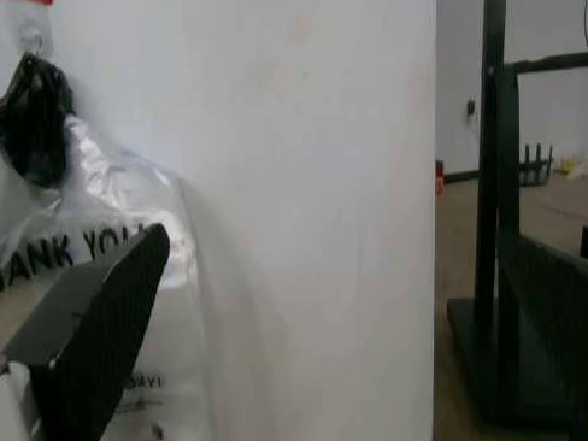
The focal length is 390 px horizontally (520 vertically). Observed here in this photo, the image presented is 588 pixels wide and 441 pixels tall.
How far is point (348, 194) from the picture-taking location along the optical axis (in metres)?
0.543

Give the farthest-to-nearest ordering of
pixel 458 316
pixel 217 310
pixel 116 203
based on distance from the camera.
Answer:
pixel 458 316 → pixel 217 310 → pixel 116 203

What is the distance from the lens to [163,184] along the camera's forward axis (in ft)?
1.510

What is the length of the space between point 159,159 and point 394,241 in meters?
0.333

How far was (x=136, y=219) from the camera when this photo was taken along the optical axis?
0.447 metres

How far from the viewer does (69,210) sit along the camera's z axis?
458 mm

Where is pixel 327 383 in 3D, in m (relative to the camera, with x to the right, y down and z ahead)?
(0.050, 0.184, 0.585)

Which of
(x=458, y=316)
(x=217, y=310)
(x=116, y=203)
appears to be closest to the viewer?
(x=116, y=203)

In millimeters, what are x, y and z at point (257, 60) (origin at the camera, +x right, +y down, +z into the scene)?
(-46, -150, 493)

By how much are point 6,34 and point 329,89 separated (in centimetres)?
38.3

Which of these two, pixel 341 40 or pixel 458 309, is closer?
pixel 341 40

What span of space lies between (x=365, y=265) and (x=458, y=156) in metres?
2.477

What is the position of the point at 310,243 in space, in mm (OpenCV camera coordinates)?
(23, 25, 544)

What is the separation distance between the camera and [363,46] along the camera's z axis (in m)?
0.515

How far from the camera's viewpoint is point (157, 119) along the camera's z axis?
483mm

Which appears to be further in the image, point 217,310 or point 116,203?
point 217,310

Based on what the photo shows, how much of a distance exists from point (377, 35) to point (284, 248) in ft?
0.803

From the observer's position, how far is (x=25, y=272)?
0.449 metres

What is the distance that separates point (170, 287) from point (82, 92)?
20.4 cm

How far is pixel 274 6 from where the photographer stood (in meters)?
0.487

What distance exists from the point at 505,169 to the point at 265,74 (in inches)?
21.90

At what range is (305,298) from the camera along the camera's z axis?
556mm

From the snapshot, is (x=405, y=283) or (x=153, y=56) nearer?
(x=153, y=56)
